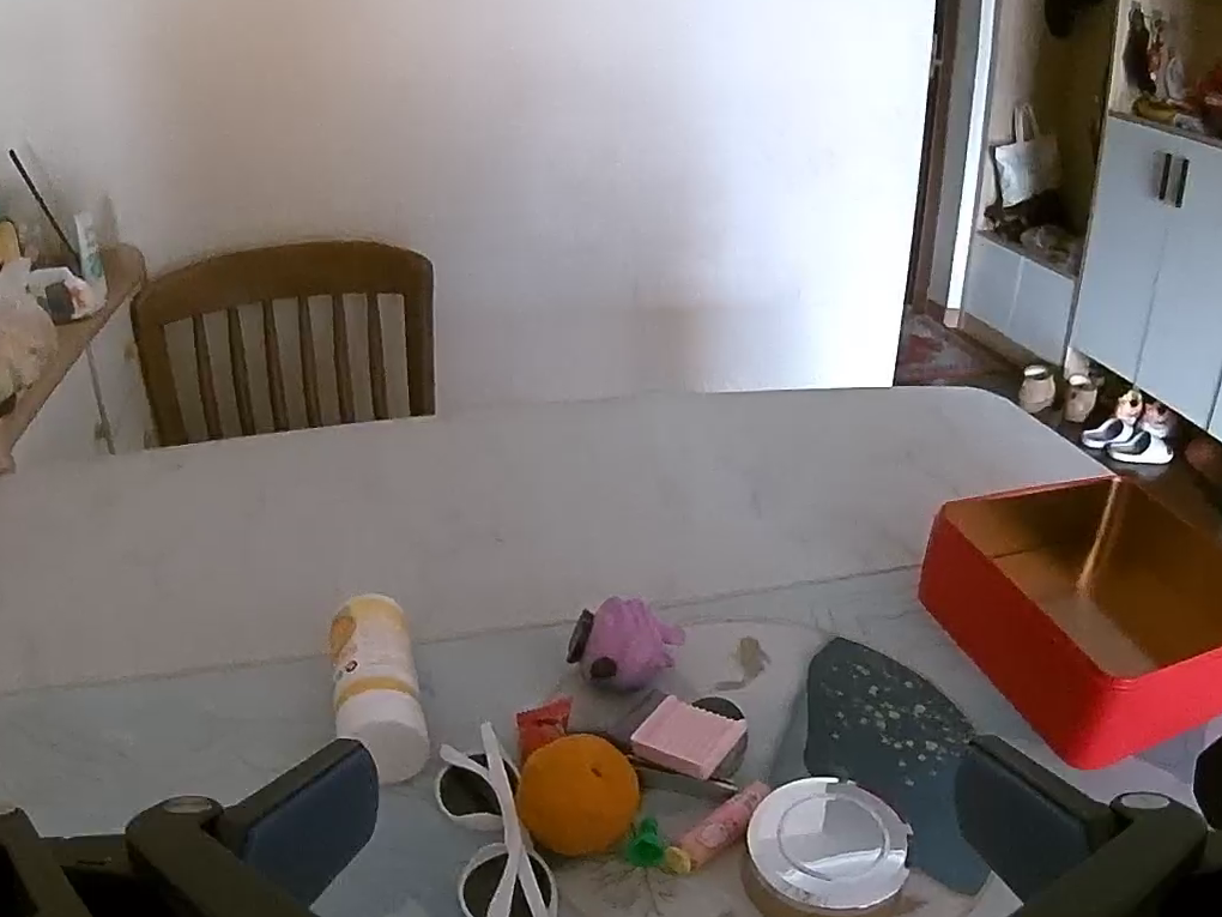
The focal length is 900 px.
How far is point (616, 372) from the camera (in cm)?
147.8
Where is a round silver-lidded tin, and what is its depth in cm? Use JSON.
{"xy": [828, 852], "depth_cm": 36.4}
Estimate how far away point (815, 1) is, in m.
1.229
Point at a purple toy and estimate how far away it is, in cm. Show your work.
Pixel: (627, 640)
Edges: (581, 614), (659, 675)
Size in pixels = sqrt((659 - 581)^2 + (675 - 614)^2) = 99 px
Actual size ≈ 5.2 cm
Depth = focal length * actual size / size in pixels = 900 * 5.2 / 99 = 47.3 cm
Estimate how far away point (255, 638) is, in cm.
50.1
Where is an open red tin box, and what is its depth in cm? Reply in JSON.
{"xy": [1109, 616], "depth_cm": 57.7}
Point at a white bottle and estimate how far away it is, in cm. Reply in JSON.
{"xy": [375, 682], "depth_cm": 41.5}
